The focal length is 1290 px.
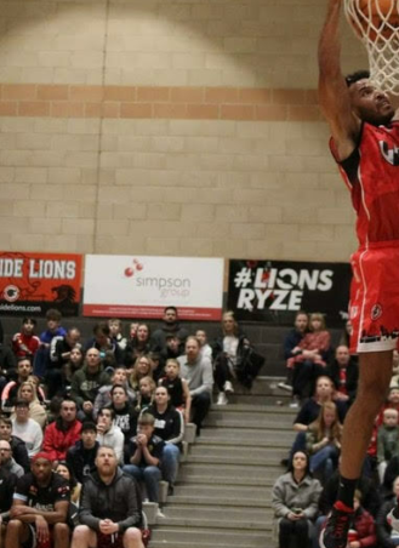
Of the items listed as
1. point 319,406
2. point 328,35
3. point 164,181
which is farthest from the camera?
point 164,181

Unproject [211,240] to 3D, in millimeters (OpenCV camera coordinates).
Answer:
(190, -524, 20360)

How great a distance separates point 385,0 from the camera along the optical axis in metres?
7.16

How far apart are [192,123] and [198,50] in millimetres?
1184

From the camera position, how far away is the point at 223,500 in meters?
16.0

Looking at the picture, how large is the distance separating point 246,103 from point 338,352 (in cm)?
507

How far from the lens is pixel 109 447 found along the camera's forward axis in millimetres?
14250

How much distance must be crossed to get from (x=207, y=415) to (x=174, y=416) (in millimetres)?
1808

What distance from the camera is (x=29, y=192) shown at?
20772 millimetres

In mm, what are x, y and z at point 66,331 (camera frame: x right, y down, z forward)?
(-1979, 854, 19121)

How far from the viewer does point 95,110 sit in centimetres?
2080

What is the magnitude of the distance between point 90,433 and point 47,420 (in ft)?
7.81

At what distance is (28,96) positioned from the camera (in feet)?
68.6

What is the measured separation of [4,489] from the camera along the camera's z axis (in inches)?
538

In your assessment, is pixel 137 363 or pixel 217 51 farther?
pixel 217 51

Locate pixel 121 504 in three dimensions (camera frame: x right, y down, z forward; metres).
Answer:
(-0.81, 2.41, 13.42)

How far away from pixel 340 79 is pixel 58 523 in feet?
26.0

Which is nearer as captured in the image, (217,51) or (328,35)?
(328,35)

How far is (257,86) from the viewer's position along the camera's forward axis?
2059 centimetres

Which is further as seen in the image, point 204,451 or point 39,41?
point 39,41

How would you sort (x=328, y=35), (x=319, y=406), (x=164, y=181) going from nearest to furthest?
(x=328, y=35)
(x=319, y=406)
(x=164, y=181)

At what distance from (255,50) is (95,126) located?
2819 millimetres

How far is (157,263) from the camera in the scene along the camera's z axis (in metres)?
20.2
